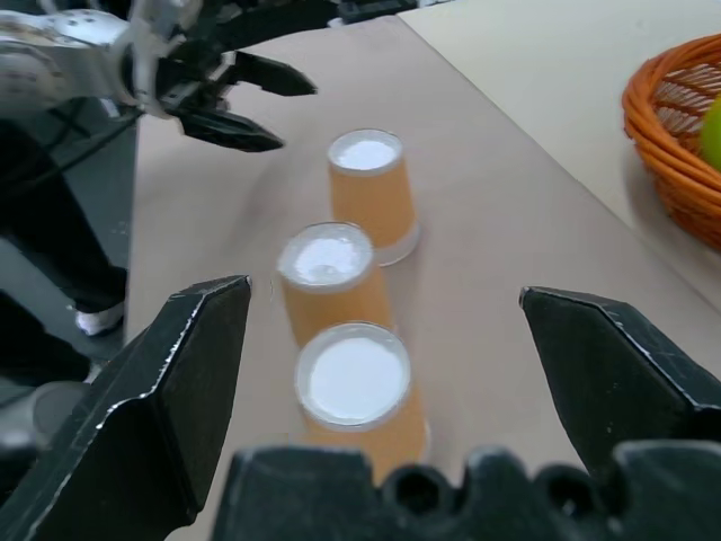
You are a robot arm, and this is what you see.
sensor-to-pixel [365, 256] distance:
24.6 cm
closest to lens, pixel [86, 269] or pixel [613, 417]:
pixel [613, 417]
distance from camera to pixel [694, 121]:
36.9 cm
depth of pixel [619, 380]:
7.0 cm
pixel [438, 175] depth estimate:
42.6 cm
